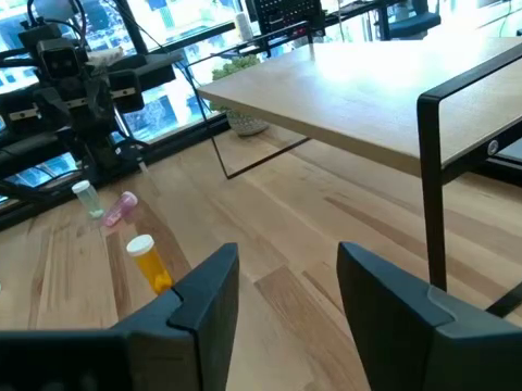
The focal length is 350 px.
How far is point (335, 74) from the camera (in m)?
0.34
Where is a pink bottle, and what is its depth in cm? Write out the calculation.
Location: (126, 202)
Edges: (104, 224), (134, 194)
Size in pixels = √((134 - 104)² + (224 - 194)²) = 42 px
True size ≈ 6.5 cm
Depth = focal length × true size / size in pixels = 350 × 6.5 / 42 = 54.2 cm
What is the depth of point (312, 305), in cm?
30.0
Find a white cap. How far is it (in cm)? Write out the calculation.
Location: (140, 244)
Edges: (127, 251), (152, 239)
Size in pixels = √((152 - 127)² + (251 - 239)²) = 28 px
True size ≈ 2.7 cm
Depth = focal length × true size / size in pixels = 350 × 2.7 / 28 = 33.8 cm
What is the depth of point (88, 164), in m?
0.69
